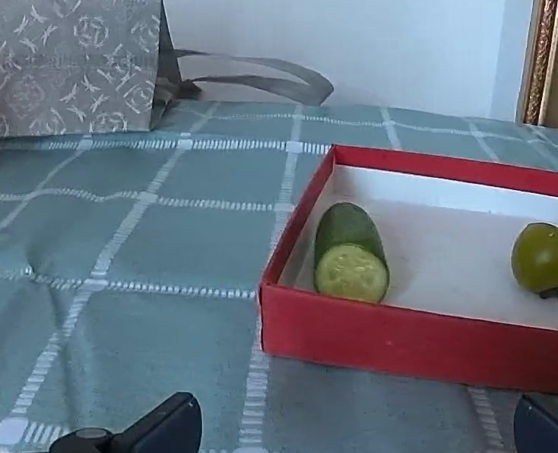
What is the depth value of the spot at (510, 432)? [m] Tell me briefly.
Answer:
The depth of the spot at (510, 432) is 0.190 metres.
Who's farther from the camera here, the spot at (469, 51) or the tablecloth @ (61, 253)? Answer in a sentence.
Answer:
Of the spot at (469, 51) and the tablecloth @ (61, 253), the camera is farther from the spot at (469, 51).
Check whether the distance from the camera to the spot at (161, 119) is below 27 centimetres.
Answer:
no
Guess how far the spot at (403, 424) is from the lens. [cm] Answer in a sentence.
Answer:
The z-distance from the camera to the spot at (403, 424) is 19.5 centimetres.
